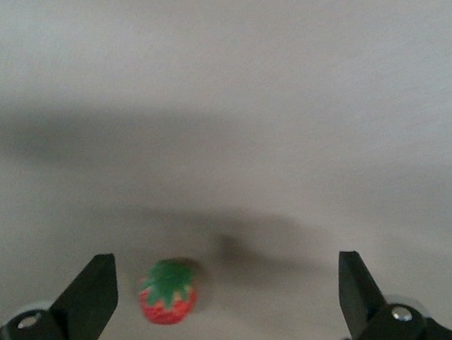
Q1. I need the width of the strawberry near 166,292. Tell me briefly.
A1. The estimated width of the strawberry near 166,292 is 2.8 cm.

